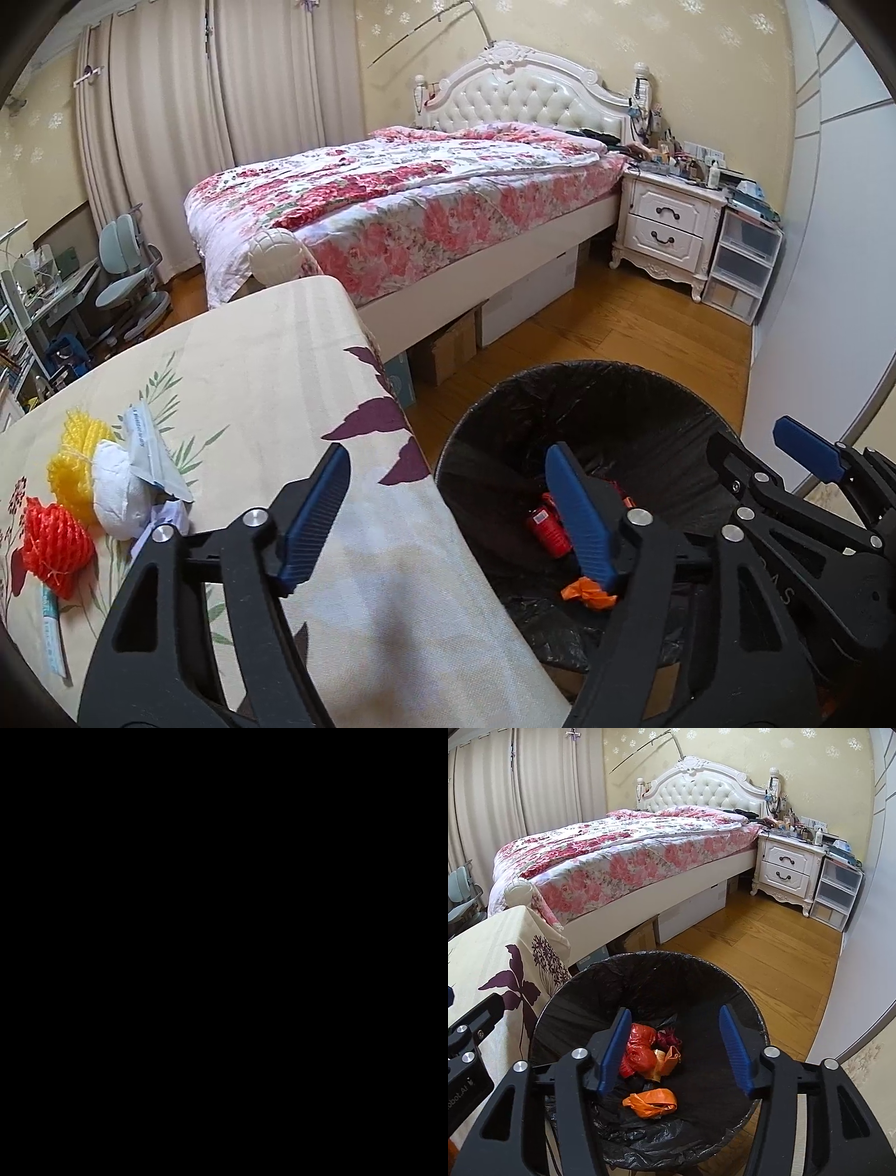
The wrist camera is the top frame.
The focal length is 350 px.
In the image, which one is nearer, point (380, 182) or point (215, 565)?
point (215, 565)

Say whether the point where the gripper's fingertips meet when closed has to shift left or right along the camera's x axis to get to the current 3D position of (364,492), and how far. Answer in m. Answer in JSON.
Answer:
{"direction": "left", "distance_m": 0.041}

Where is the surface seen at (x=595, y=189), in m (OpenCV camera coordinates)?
(0.613, -0.726, 1.231)

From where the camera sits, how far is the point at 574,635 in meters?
0.14

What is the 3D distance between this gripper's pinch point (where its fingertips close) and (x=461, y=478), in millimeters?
130

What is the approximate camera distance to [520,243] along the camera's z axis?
3.364 feet

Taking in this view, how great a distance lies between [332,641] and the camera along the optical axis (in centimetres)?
10.0

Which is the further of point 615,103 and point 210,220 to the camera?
point 615,103

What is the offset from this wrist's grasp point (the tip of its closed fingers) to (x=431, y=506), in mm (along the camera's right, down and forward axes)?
(-9, 34, 24)

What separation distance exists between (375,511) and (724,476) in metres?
0.16

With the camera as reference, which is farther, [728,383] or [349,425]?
[728,383]

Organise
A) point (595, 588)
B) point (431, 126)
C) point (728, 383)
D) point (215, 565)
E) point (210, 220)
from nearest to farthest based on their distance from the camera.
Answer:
point (215, 565) → point (595, 588) → point (210, 220) → point (728, 383) → point (431, 126)

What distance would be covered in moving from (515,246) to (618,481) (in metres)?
0.86

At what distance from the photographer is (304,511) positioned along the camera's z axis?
77 mm

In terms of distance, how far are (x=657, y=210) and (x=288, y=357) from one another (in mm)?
1727

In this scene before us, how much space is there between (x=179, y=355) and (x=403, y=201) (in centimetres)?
55.8

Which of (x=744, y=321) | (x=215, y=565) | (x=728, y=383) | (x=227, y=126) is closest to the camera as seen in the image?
(x=215, y=565)

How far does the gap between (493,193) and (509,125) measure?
1131mm

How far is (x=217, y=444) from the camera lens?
177 mm

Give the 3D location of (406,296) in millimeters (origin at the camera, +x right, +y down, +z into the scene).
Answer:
(-99, -153, 788)

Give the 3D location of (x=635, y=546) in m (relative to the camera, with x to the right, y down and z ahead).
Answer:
(0.043, 0.043, 0.064)

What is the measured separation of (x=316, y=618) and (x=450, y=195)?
807 mm

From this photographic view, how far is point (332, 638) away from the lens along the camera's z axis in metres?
0.10

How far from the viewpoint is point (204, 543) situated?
64 millimetres

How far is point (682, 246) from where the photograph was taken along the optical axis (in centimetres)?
133.1

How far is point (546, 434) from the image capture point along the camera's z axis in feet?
1.11

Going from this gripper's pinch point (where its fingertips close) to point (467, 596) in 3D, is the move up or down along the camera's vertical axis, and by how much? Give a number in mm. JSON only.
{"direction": "down", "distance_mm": 63}
